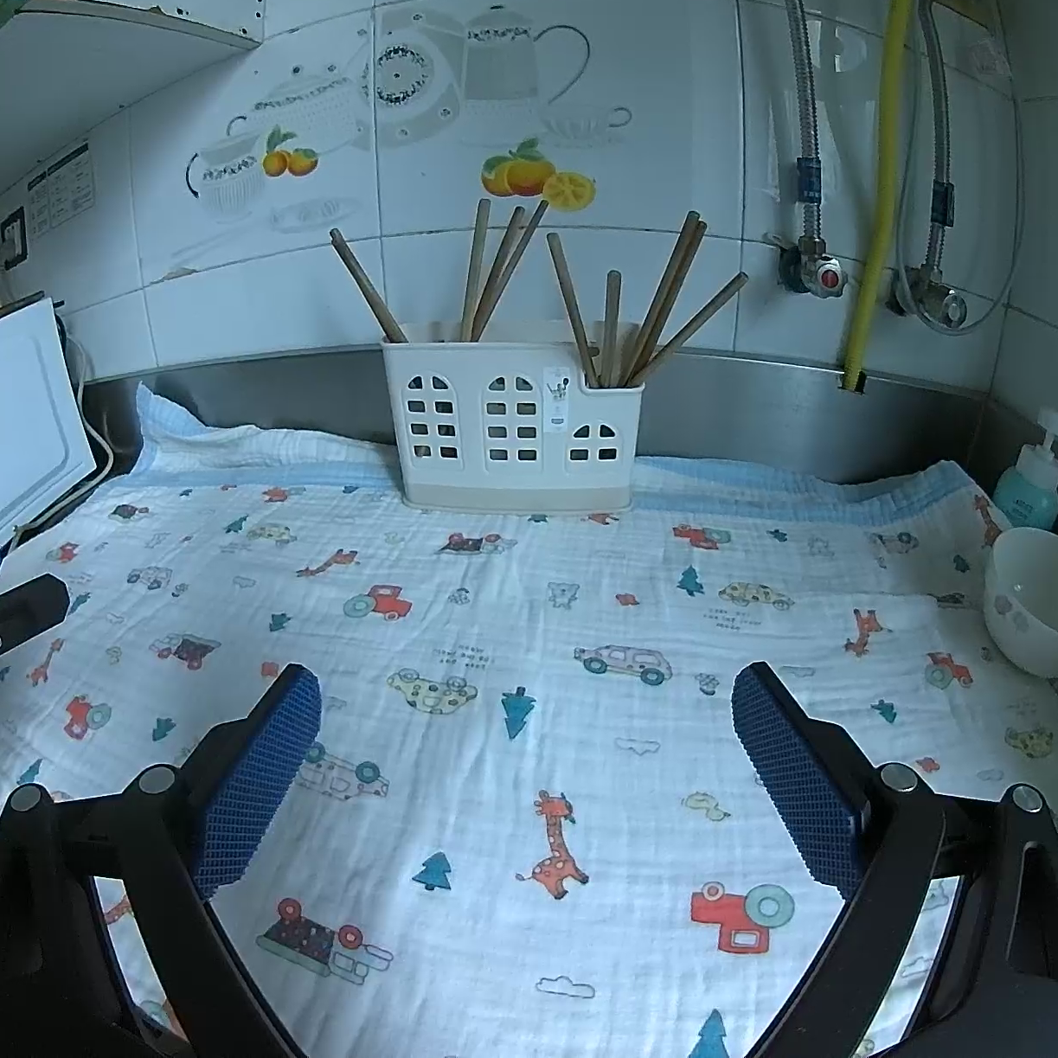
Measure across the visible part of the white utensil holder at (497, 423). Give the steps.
Physical size ≈ 18.7 cm
Opposite edges: (394, 417), (638, 417)
Size in the image = 638 − 394 = 244 px
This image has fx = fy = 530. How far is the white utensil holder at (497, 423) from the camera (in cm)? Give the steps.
Distance = focal length × physical size ÷ size in the image = 530 × 18.7 ÷ 244 = 40.6 cm
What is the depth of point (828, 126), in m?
0.32
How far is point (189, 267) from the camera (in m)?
0.46
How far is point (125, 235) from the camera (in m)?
0.44
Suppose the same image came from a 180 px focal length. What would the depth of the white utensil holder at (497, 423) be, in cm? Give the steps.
Distance = focal length × physical size ÷ size in the image = 180 × 18.7 ÷ 244 = 13.8 cm
